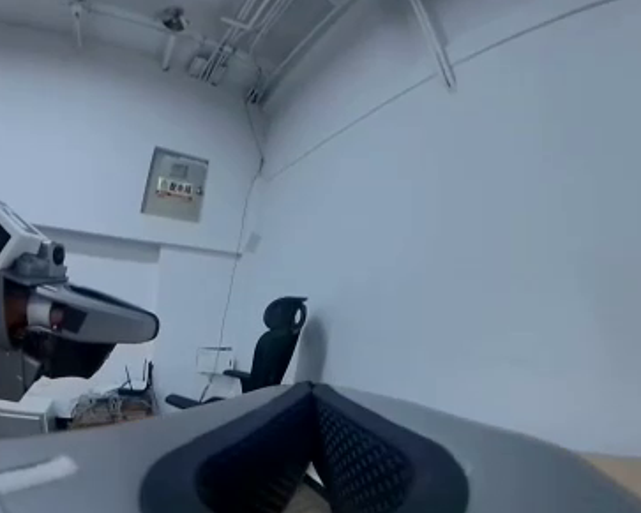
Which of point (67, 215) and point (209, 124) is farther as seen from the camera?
point (209, 124)

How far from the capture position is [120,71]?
1.540 m

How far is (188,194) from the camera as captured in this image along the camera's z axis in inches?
74.41

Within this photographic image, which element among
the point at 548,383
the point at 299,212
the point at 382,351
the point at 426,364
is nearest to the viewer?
the point at 548,383

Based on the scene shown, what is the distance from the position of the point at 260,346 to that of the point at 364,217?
73.6cm

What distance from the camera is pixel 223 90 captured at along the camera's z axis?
6.822 ft

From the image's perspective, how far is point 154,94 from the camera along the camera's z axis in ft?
5.633

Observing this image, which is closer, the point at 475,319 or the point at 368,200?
the point at 475,319

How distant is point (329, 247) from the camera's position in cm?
139.7

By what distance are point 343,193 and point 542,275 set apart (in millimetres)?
969

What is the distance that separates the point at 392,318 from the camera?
1.038 m

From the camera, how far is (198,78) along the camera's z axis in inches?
76.35

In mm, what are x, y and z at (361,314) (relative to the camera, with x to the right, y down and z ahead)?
(182, 261, 1174)

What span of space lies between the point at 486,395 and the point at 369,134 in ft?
3.976

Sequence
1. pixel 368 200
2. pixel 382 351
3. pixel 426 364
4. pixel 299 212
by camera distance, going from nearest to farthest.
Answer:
pixel 426 364
pixel 382 351
pixel 368 200
pixel 299 212

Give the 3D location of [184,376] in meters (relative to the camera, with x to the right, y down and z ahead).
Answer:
(-1.015, 0.902, 1.765)

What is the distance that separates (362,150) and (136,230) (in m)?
1.586

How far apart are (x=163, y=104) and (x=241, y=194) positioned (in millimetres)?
978

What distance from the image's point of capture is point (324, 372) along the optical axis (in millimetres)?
1307

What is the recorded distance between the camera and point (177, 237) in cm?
182.4

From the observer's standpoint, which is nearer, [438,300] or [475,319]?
[475,319]

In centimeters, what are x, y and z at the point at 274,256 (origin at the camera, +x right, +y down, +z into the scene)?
(-32.0, 0.0, 183.9)

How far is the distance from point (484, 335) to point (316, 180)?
3.950ft
